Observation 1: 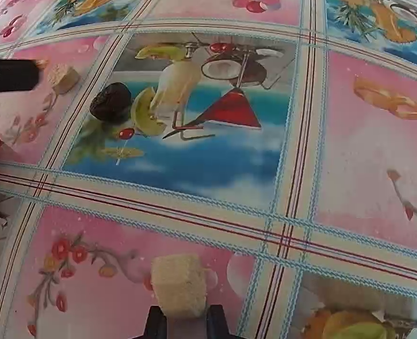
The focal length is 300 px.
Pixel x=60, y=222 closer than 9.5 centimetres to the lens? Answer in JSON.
{"result": false}
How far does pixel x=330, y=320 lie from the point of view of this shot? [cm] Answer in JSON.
{"result_cm": 11.1}
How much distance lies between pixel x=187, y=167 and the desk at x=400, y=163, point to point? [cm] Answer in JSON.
{"result_cm": 12.1}
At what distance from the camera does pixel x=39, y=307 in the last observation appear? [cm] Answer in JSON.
{"result_cm": 12.6}
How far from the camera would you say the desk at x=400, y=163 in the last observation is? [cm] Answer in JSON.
{"result_cm": 14.3}
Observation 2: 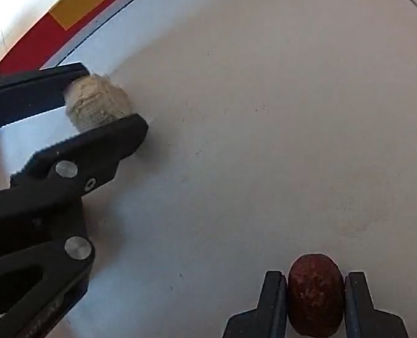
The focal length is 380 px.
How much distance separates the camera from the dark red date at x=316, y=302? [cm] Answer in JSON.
{"result_cm": 10.3}
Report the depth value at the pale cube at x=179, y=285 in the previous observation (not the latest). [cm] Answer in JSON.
{"result_cm": 10.3}
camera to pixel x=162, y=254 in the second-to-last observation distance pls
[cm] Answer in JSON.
{"result_cm": 13.4}
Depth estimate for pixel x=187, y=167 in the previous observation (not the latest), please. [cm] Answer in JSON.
{"result_cm": 15.4}
